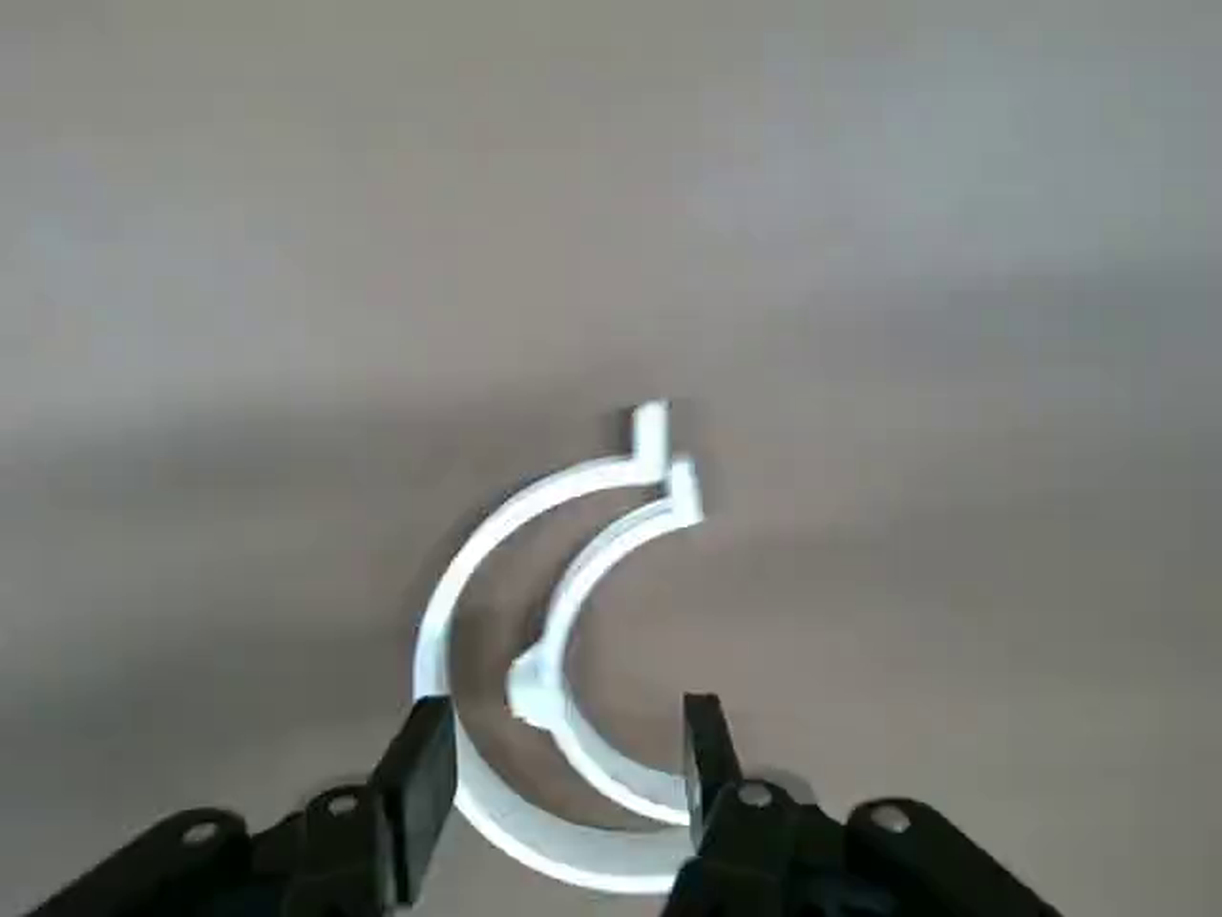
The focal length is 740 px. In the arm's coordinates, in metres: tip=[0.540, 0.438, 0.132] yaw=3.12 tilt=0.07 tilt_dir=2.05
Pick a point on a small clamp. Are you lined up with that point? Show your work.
Small clamp: pixel (594, 556)
Where the gripper would land: (580, 560)
Error right in the picture ≈ 0.006 m
Error up in the picture ≈ 0.002 m
Picture right, in the arm's axes = (cos(yaw), sin(yaw)) = (cos(3.12), sin(3.12)) = (-1.000, 0.022)
Picture up, in the arm's axes = (-sin(yaw), cos(yaw)) = (-0.022, -1.000)
Move = error right · picture right + error up · picture up = 0.006 · (-1.000, 0.022) + 0.002 · (-0.022, -1.000) = (-0.006, -0.002) m
Target = tip + move = (0.540, 0.438) + (-0.006, -0.002) = (0.534, 0.436) m
Distance to move = √((-0.006)² + (-0.002)²) = 0.006 m
Lined up (within 0.02 m)? 0.006 < 0.02, so yes
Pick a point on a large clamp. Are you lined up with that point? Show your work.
Large clamp: pixel (447, 591)
Where the gripper would land: (580, 560)
Error right in the picture ≈ -0.047 m
Error up in the picture ≈ -0.009 m
Picture right, in the arm's axes = (cos(yaw), sin(yaw)) = (cos(3.12), sin(3.12)) = (-1.000, 0.022)
Picture up, in the arm's axes = (-sin(yaw), cos(yaw)) = (-0.022, -1.000)
Move = error right · picture right + error up · picture up = -0.047 · (-1.000, 0.022) + (-0.009) · (-0.022, -1.000) = (0.047, 0.008) m
Target = tip + move = (0.540, 0.438) + (0.047, 0.008) = (0.587, 0.446) m
Distance to move = √(0.047² + 0.008²) = 0.048 m
Lined up (within 0.02 m)? 0.048 ≥ 0.02, so no
